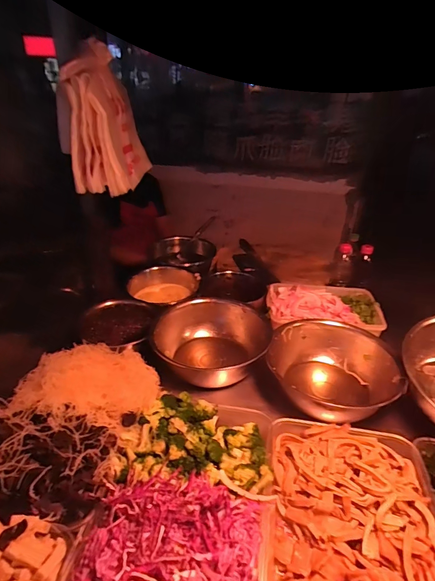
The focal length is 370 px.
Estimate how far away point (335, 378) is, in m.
0.77
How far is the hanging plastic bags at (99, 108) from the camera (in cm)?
79.5
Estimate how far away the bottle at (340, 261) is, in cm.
114.0
